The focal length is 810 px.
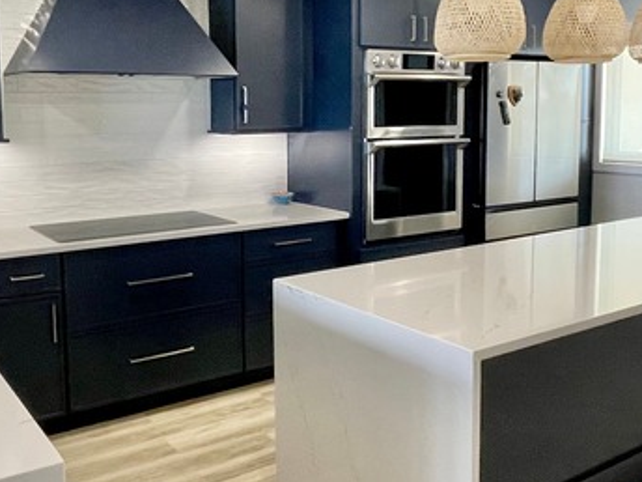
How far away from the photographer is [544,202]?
17.1ft

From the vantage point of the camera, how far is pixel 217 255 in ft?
12.9

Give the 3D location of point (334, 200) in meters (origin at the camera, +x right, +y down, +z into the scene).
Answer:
(0.07, -0.22, 4.47)

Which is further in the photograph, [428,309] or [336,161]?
[336,161]

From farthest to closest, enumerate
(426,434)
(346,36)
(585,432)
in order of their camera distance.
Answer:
(346,36) → (585,432) → (426,434)

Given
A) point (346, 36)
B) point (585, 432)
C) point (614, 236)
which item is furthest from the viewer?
point (346, 36)

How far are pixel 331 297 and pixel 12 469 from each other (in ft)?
4.35

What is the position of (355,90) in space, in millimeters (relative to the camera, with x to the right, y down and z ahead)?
(178, -788, 4263)

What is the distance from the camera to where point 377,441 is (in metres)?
2.31

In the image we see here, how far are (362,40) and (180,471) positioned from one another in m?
2.37

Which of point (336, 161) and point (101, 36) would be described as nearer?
point (101, 36)

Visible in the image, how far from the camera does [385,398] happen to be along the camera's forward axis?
7.39 ft

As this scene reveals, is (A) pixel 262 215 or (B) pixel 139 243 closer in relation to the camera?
(B) pixel 139 243

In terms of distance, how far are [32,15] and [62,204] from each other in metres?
0.92

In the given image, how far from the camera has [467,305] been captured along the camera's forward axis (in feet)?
7.71

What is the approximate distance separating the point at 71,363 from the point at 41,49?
138cm

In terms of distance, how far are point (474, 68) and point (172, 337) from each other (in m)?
2.36

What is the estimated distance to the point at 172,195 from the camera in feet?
14.5

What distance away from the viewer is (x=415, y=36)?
175 inches

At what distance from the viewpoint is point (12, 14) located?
3806mm

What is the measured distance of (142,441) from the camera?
347 centimetres

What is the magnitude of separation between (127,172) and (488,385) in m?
2.51

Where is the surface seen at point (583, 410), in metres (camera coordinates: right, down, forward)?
(0.90, 0.58, 2.78)
